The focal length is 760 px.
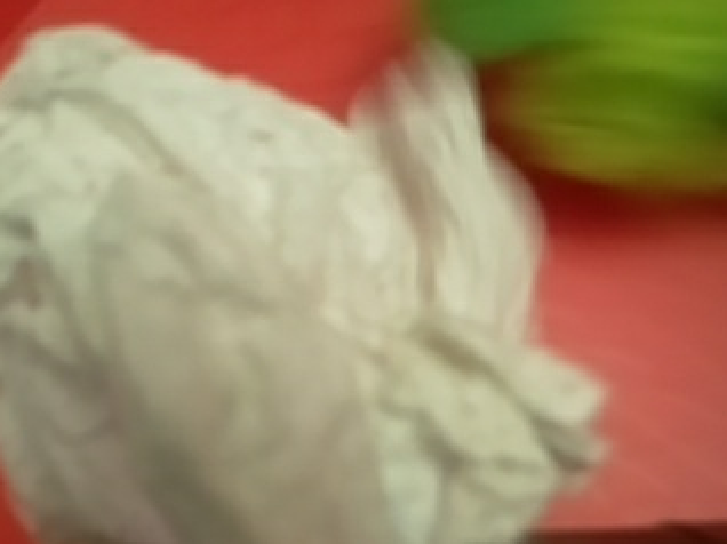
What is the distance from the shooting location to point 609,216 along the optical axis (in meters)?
0.116

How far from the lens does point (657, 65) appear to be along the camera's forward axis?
0.314 ft

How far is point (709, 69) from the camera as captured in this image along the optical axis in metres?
0.095

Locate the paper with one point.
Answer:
(245,357)

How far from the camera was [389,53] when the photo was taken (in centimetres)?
12.5

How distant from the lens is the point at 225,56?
0.125m

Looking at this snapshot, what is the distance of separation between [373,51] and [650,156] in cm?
4.7

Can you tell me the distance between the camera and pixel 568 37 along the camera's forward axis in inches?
3.92

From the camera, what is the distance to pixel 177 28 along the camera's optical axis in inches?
4.99

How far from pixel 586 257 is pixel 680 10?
0.116 feet

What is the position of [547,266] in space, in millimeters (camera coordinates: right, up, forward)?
(27, 1, 113)

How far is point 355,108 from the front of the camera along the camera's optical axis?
12.1 cm

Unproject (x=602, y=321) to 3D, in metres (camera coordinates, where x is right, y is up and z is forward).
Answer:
(0.035, -0.007, 0.112)
